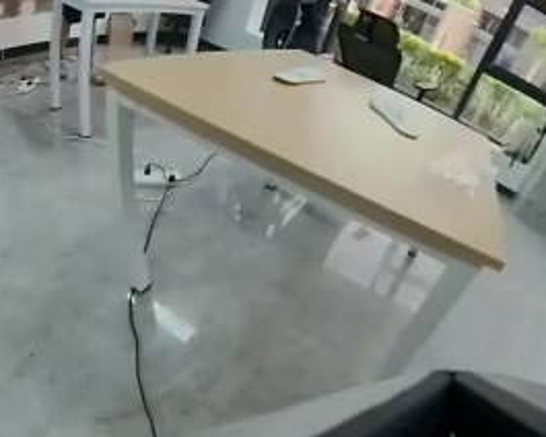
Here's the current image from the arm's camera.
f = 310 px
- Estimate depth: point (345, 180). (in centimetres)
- About 54 centimetres from the camera.
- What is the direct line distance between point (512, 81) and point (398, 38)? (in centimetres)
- Roughly 164 centimetres.
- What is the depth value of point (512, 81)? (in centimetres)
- Point (512, 81) sits about 218 centimetres away.
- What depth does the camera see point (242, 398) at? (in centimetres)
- Maybe 90 centimetres.
